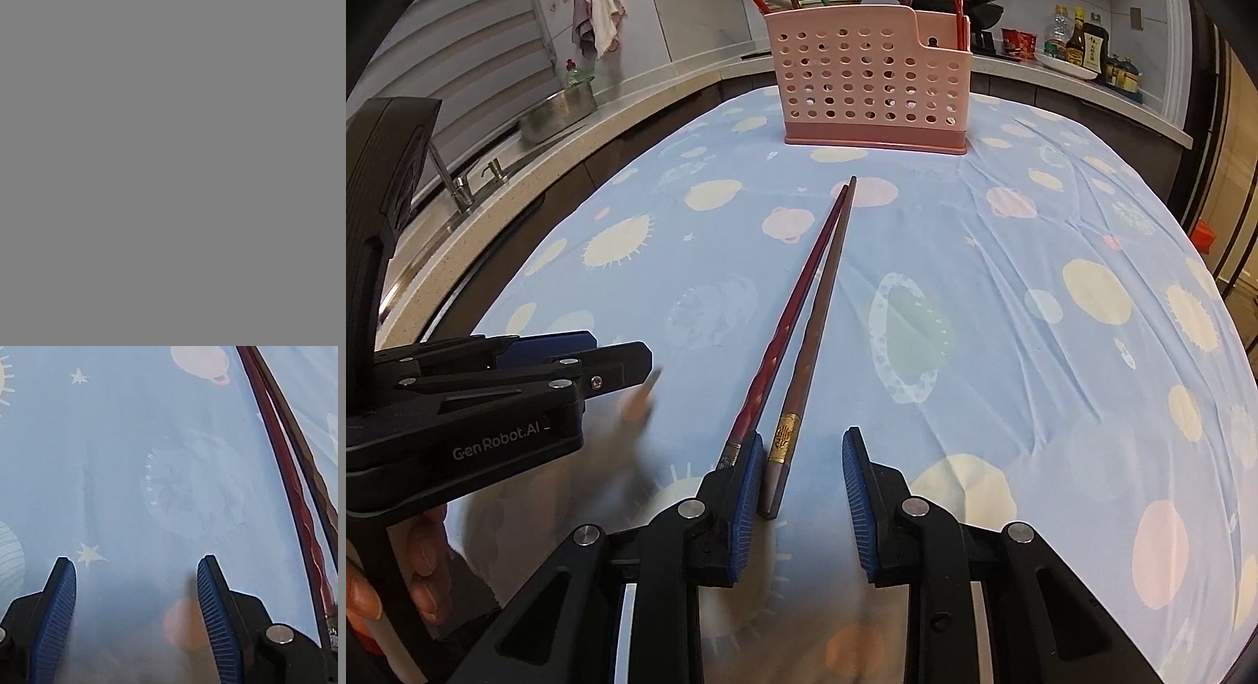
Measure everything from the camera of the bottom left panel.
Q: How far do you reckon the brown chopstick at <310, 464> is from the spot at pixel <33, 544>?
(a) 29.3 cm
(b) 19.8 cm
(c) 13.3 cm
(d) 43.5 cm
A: (c) 13.3 cm
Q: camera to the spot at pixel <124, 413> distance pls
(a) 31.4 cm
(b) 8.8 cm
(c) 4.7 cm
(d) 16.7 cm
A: (d) 16.7 cm
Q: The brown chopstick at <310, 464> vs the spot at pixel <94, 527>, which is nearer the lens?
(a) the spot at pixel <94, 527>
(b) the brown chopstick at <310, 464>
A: (a) the spot at pixel <94, 527>
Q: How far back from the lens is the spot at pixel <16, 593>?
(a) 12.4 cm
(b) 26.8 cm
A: (a) 12.4 cm
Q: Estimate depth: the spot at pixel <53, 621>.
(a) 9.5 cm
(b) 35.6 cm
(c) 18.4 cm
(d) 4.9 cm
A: (a) 9.5 cm
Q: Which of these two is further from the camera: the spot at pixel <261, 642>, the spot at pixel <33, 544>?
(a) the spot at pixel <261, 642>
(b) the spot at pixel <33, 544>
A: (b) the spot at pixel <33, 544>
